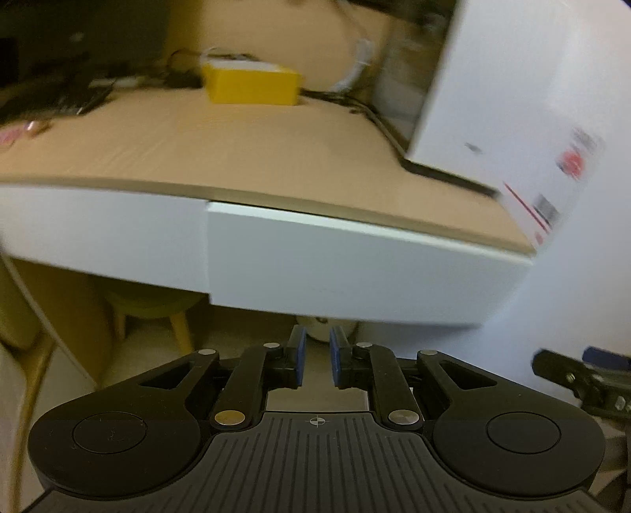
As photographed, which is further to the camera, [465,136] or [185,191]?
[465,136]

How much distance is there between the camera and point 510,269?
1.296ft

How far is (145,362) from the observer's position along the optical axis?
83.4 centimetres

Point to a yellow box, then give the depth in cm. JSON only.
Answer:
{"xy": [252, 85], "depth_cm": 54.0}

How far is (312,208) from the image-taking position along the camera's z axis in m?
0.325

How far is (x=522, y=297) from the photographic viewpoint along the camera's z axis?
0.412 metres

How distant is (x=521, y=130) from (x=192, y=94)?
70.1 cm

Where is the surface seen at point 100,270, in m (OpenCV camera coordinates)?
(-0.337, 0.029, 0.353)

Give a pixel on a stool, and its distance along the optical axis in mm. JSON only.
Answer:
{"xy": [158, 312], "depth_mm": 702}

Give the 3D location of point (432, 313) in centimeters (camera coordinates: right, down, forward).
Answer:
(17.8, 10.0, 44.8)

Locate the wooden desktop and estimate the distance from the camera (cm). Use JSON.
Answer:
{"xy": [237, 150], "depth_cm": 38.2}

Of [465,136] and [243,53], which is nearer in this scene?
[465,136]

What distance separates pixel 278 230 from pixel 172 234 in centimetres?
13.5

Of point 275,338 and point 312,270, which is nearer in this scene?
point 312,270

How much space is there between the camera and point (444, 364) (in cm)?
8.2

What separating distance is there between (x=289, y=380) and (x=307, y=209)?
0.815ft

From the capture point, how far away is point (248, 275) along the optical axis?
0.374 metres

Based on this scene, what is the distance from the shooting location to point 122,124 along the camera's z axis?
394 mm

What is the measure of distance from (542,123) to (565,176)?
110 millimetres

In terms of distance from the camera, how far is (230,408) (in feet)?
0.198
